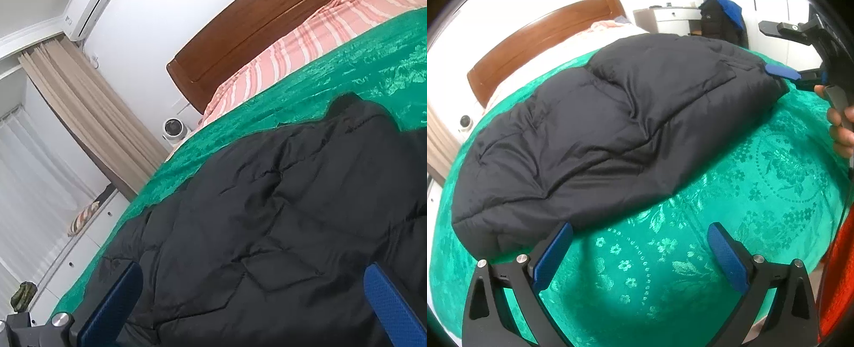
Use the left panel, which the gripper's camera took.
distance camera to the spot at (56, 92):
2350 millimetres.
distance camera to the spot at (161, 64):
2208 millimetres.
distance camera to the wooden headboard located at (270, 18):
1485 millimetres.
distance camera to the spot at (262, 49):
1622 millimetres.
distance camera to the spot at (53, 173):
2711 millimetres.
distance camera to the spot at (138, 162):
2610 millimetres.
